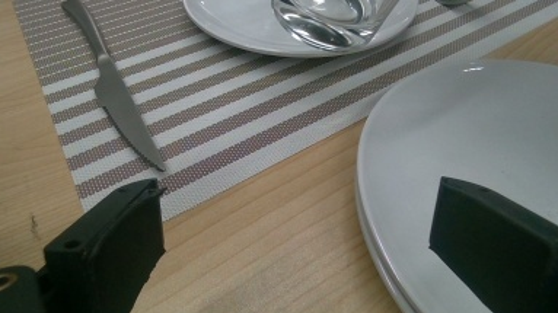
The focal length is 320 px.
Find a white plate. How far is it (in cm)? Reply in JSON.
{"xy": [239, 22], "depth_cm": 26.5}
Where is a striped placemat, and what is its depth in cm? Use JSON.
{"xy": [239, 107], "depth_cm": 21.2}
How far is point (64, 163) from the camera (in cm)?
18.5
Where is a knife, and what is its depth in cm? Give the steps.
Location: (112, 93)
Edge pixels: (97, 94), (123, 81)
Size in the image = √((123 - 97)² + (94 - 81)²) = 29 px
Real size ≈ 1.9 cm
Distance from the camera = focal length × real size / size in the image = 320 × 1.9 / 29 = 21.0 cm
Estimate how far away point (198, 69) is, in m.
0.237
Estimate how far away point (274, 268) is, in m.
0.148
